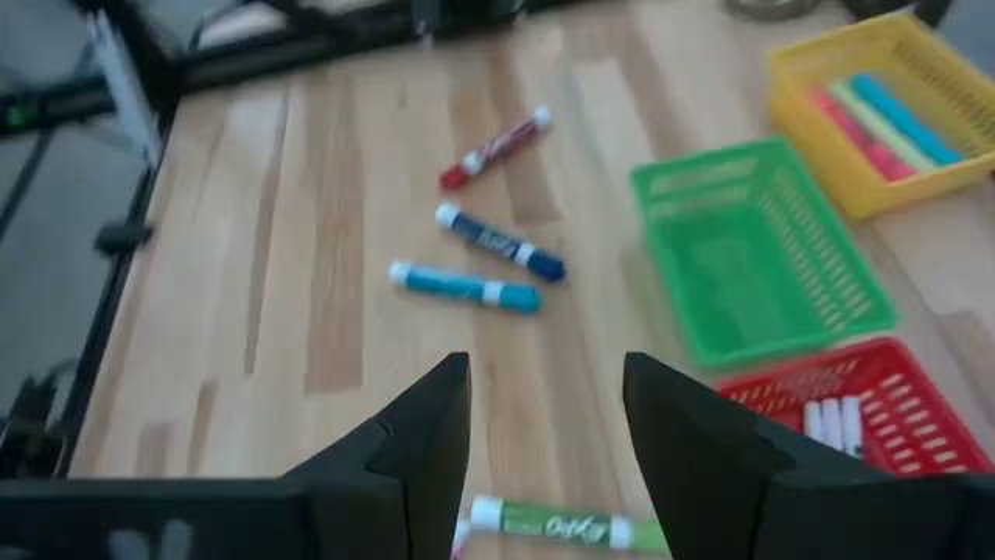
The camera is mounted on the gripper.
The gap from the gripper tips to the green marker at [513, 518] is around 213 millimetres.
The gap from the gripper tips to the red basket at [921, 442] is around 267 millimetres.
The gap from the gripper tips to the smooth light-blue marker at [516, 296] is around 255 millimetres.
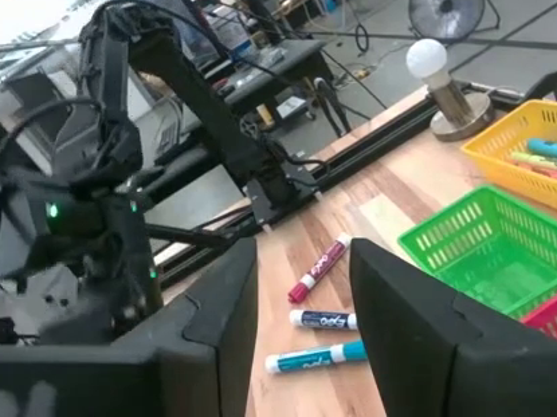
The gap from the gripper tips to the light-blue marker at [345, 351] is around 358 millimetres.
